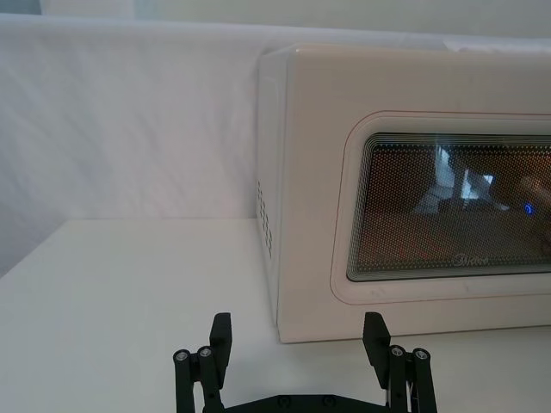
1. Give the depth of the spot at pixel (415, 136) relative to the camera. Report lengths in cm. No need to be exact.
approximately 24 cm
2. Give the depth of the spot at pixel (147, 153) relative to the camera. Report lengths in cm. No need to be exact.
approximately 53 cm
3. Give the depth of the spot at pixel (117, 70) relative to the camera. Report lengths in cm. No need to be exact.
approximately 47 cm
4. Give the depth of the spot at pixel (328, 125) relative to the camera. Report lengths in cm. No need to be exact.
approximately 23 cm
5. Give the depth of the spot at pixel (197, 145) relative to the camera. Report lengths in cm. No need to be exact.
approximately 53 cm
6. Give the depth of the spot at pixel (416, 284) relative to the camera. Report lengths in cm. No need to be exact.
approximately 30 cm
